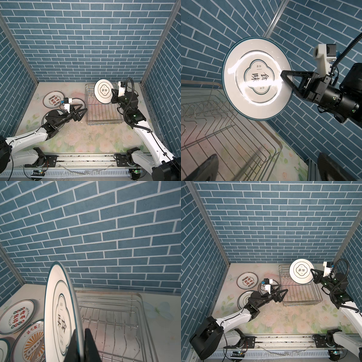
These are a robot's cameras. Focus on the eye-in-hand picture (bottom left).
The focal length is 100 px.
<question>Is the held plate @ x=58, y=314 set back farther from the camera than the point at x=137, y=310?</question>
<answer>no</answer>
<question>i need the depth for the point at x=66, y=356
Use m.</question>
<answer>0.061m</answer>
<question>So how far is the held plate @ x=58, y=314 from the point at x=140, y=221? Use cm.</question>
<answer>41.5cm</answer>
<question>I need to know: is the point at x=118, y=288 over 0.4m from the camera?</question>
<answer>yes</answer>
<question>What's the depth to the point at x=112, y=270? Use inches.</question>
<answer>21.7in</answer>
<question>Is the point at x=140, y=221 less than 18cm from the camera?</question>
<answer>no</answer>
